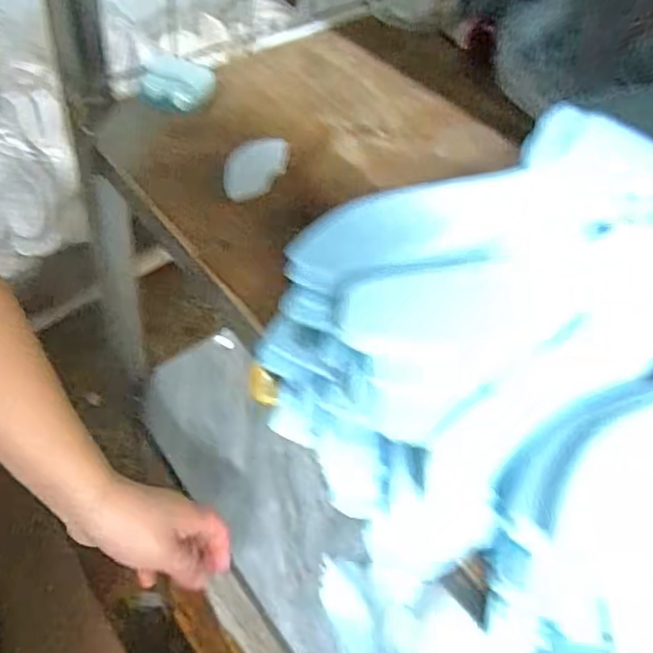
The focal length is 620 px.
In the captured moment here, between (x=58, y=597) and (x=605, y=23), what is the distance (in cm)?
120.6

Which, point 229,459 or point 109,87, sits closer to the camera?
point 109,87

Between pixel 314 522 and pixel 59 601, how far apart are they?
72.8cm

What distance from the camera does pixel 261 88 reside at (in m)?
0.456

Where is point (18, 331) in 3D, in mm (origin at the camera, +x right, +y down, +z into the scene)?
(-206, 3, 392)

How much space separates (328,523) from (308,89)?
43.3 centimetres

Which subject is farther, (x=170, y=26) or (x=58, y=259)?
(x=58, y=259)

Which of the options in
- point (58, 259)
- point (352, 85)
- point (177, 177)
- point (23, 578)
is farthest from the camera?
point (58, 259)

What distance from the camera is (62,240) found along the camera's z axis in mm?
1553

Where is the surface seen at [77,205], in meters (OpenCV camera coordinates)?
(-0.659, -0.319, 1.523)

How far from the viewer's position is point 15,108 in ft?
4.645

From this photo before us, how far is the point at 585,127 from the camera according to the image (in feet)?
0.923

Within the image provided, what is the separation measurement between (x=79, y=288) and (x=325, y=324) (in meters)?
1.475

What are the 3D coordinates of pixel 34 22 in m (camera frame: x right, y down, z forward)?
(-0.682, -0.708, 1.273)

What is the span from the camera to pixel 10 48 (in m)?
1.333

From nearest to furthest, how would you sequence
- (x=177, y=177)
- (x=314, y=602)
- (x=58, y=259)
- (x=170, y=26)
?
1. (x=177, y=177)
2. (x=170, y=26)
3. (x=314, y=602)
4. (x=58, y=259)

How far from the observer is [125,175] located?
0.380m

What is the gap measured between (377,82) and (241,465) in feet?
1.397

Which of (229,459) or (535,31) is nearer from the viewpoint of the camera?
(535,31)

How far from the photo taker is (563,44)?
0.429 meters

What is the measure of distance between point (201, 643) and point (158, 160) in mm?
1093

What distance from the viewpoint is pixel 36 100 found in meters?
1.409

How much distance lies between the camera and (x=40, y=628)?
1.119 metres
